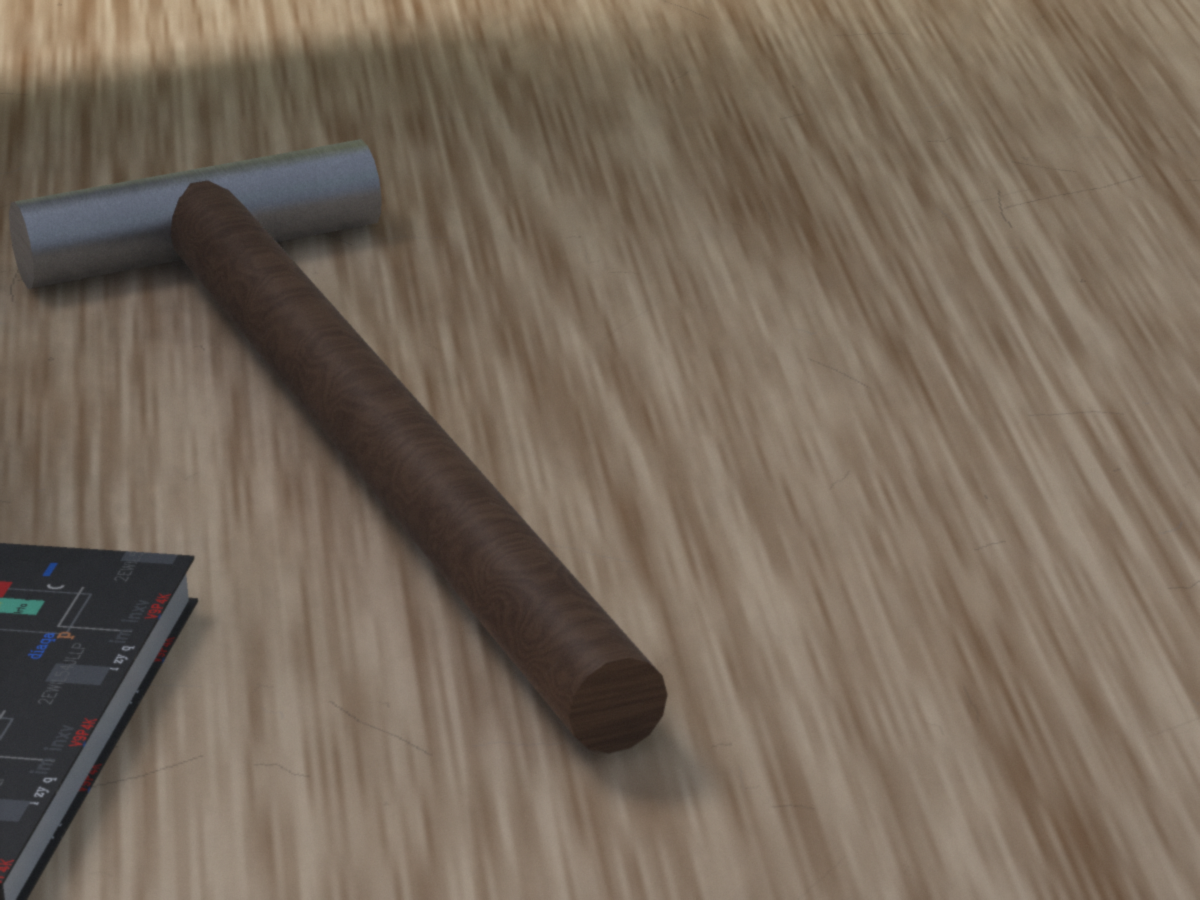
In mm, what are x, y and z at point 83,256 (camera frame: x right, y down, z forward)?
(-154, -58, 1112)

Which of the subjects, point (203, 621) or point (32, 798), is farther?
point (203, 621)

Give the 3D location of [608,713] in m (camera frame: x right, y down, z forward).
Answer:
(0.002, 0.061, 0.866)

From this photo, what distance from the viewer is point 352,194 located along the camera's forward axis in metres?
1.14

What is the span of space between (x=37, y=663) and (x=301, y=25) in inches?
18.68

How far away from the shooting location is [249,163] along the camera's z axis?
1136 mm

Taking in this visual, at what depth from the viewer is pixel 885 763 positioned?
865 millimetres

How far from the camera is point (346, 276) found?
112.3 cm

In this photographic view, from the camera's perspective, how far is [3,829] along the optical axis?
2.708ft

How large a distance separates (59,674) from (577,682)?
12.6cm

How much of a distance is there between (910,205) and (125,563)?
32.9 centimetres

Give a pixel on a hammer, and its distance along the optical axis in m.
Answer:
(356, 401), 0.992 m

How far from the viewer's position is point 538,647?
0.88m

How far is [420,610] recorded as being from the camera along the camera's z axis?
0.94 metres

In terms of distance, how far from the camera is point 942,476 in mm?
995

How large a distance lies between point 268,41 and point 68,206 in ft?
0.69

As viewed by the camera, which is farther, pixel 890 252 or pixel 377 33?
pixel 377 33

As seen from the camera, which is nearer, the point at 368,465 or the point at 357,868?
the point at 357,868
